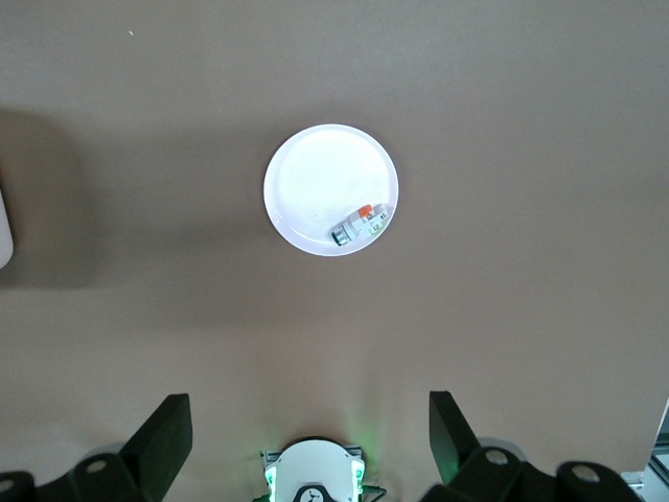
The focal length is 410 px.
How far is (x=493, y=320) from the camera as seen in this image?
2.188ft

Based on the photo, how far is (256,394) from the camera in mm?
701

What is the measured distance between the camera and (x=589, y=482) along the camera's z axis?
91 millimetres

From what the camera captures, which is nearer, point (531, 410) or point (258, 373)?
point (258, 373)

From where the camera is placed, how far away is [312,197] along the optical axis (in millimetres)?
568

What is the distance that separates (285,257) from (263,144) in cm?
16.6

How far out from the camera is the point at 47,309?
61.8 centimetres

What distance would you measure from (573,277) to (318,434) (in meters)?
0.52

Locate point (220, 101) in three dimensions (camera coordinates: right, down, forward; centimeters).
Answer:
(-15.0, -19.4, 51.9)

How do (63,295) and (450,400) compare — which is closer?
(450,400)

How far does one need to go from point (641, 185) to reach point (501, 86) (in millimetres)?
268

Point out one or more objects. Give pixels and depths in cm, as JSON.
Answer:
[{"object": "pale pink plate", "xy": [313, 188], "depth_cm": 56.4}]

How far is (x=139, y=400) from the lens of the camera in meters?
0.69

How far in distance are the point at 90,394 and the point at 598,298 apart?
869mm

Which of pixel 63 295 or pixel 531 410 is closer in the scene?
pixel 63 295

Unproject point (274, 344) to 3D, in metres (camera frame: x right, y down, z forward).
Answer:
(-0.102, 0.151, 0.663)

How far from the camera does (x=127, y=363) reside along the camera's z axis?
66.3 cm

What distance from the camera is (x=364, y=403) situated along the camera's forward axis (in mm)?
720
